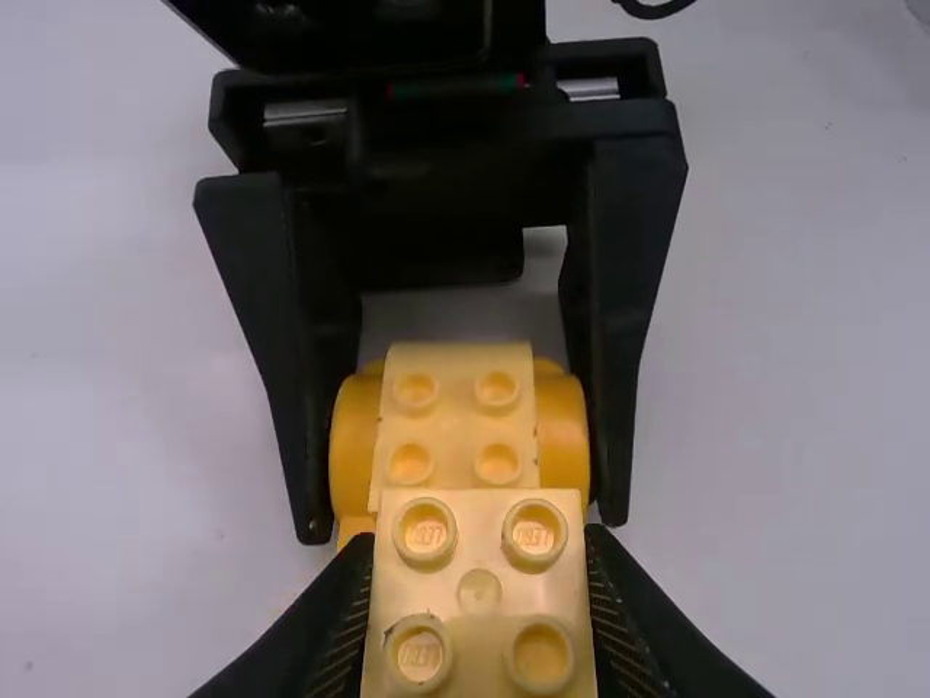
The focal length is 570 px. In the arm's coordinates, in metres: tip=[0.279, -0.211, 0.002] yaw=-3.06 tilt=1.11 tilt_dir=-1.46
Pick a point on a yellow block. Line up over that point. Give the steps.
Yellow block: pixel (480, 640)
Where the gripper would land: (480, 560)
Gap right in the image ≈ 0.000 m
Gap up in the image ≈ -0.012 m
Image right, in the arm's axes = (cos(yaw), sin(yaw)) = (cos(-3.06), sin(-3.06)) = (-0.997, -0.082)
Image up, in the arm's axes = (-sin(yaw), cos(yaw)) = (0.082, -0.997)
Move = gap right × image right + gap up × image up = 0.000 × (-0.997, -0.082) + (-0.012) × (0.082, -0.997) = (-0.001, 0.012) m
New position = tip + move = (0.279, -0.211) + (-0.001, 0.012) = (0.278, -0.199) m
Length of the move = √((-0.001)² + 0.012²) = 0.012 m
Already lined up (within 0.02 m)? 0.012 < 0.02, so yes
